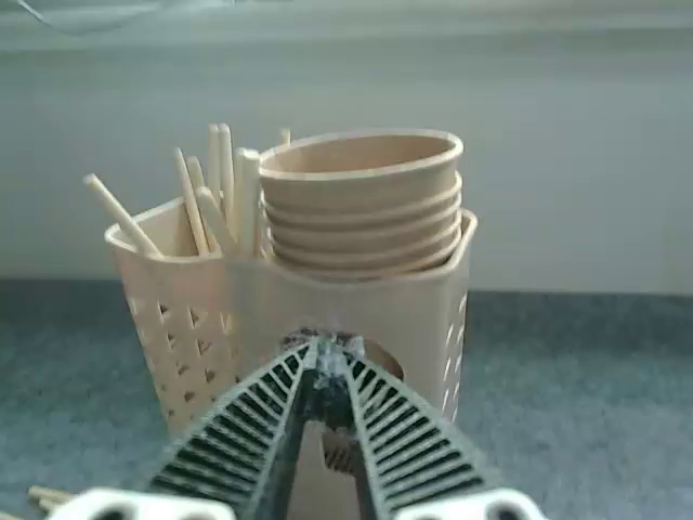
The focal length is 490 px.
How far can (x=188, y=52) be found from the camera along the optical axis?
16.63 inches

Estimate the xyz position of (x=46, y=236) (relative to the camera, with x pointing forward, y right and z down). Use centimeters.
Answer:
(52.3, -33.4, -2.5)

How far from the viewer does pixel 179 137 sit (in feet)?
1.50

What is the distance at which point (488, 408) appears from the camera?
32.0cm

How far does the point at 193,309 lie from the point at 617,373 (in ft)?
0.99

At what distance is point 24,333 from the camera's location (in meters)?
0.43

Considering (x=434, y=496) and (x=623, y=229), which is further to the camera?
(x=623, y=229)

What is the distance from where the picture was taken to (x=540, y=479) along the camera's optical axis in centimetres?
26.7

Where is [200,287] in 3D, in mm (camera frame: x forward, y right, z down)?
(187, -61, 10)

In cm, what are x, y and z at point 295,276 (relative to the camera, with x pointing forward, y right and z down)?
(16.5, -2.2, 0.5)

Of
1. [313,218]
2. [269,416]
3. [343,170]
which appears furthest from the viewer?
[343,170]

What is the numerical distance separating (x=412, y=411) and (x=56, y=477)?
0.27 m

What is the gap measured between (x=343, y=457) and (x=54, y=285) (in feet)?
1.45

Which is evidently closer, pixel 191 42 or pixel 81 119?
pixel 191 42

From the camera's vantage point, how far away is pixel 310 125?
436 millimetres

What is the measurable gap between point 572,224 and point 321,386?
0.39 metres

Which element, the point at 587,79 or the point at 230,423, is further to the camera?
the point at 587,79

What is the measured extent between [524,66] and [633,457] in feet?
0.96

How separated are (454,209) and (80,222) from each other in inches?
18.72

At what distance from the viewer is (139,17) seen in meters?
0.39

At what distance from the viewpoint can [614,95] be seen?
393mm

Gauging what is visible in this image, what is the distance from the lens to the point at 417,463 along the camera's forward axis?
0.279ft

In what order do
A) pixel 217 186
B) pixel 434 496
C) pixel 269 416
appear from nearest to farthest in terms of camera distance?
1. pixel 434 496
2. pixel 269 416
3. pixel 217 186
